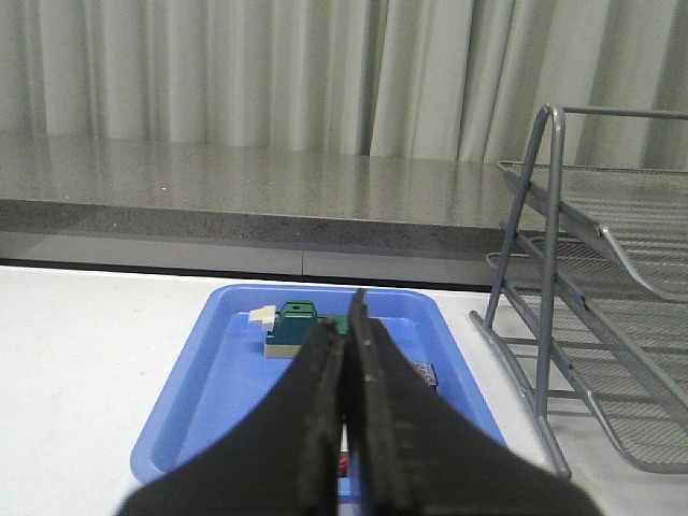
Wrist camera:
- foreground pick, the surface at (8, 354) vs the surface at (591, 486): The surface at (591, 486).
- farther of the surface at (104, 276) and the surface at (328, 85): The surface at (328, 85).
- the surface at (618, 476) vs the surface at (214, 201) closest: The surface at (618, 476).
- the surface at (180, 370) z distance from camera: 0.46 m.
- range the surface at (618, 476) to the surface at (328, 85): 1.04 m.
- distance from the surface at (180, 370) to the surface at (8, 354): 0.20 m.
